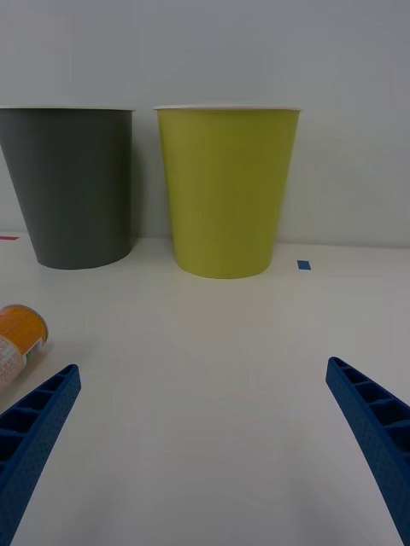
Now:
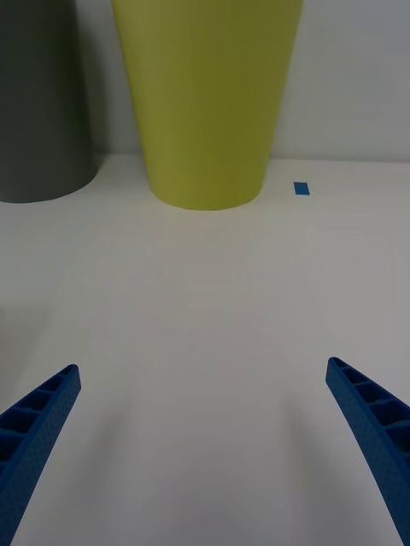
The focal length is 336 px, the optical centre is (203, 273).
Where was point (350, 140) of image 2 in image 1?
[344, 229]
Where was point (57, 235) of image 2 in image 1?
[98, 293]
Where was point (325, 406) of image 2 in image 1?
[325, 422]
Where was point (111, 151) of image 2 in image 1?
[143, 235]
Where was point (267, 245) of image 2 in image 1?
[274, 304]
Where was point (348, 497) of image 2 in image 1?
[347, 490]
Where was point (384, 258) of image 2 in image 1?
[376, 316]
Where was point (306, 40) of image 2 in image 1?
[301, 155]
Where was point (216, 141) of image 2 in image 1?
[232, 222]
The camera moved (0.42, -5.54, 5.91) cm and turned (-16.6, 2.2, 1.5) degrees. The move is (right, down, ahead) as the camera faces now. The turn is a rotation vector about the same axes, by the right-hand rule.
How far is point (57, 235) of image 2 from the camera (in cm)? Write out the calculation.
Match in image 1: (98, 293)
Lens distortion: small
Corrected for the turn = (98, 293) rotated by (16.6, -2.2, -1.5) degrees = (80, 197)
Parallax in y = 197 - 235 = -38 px
Pixels from centre = 197 - 273 = -76 px
Depth = (focal length * move down - pixels from centre * move ahead) / parallax = (336 * (-5.54) - (-76) * 5.91) / (-38) = (-1861.44 - (-449.16)) / (-38) = -1412.28 / (-38) = 37.2 cm
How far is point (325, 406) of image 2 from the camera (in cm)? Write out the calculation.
Match in image 1: (325, 422)
Lens distortion: small
Corrected for the turn = (325, 422) rotated by (16.6, -2.2, -1.5) degrees = (304, 312)
Parallax in y = 312 - 406 = -94 px
Pixels from centre = 312 - 273 = 39 px
Depth = (focal length * move down - pixels from centre * move ahead) / parallax = (336 * (-5.54) - 39 * 5.91) / (-94) = (-1861.44 - 230.49) / (-94) = -2091.93 / (-94) = 22.3 cm
